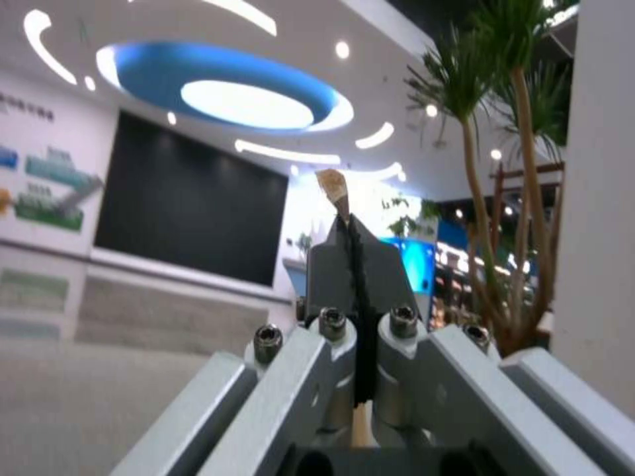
<question>what depth is the spot at (127, 28) at
Report lengths in m.</question>
<answer>I'd say 4.35 metres.</answer>
<question>Give me the depth of the spot at (298, 139). Report lengths in m.</question>
<answer>It's about 5.92 metres away.</answer>
<question>depth of the spot at (617, 392)
Report lengths in m.</question>
<answer>0.99 metres from the camera.</answer>
<question>The spot at (155, 108) and the spot at (405, 123): which is further from the camera?</question>
<answer>The spot at (155, 108) is deeper.</answer>
